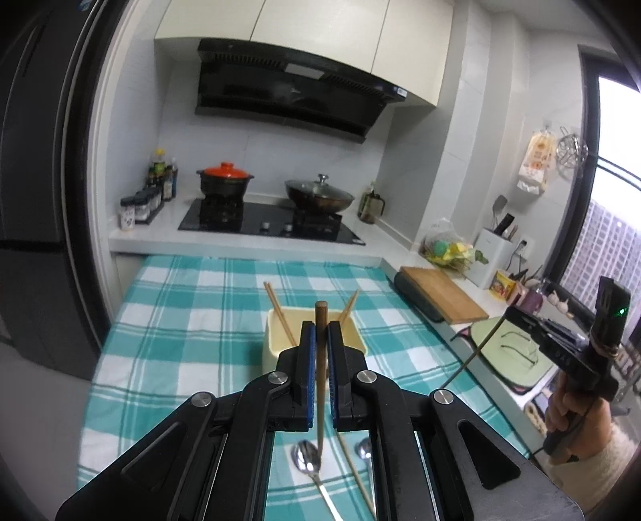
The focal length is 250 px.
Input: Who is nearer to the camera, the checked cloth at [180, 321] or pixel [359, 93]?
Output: Weighing the checked cloth at [180, 321] against pixel [359, 93] for camera distance, the nearer is the checked cloth at [180, 321].
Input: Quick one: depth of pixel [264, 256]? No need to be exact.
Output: The camera sees pixel [264, 256] at a depth of 80 centimeters.
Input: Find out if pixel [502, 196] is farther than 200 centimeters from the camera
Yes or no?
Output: No
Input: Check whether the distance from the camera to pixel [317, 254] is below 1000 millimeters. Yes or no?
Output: Yes
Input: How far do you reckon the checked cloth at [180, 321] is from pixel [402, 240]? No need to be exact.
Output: Measured in 3D, the distance from the checked cloth at [180, 321] to pixel [402, 240] is 102 centimeters.
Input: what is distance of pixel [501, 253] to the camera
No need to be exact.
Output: The depth of pixel [501, 253] is 84 centimeters.
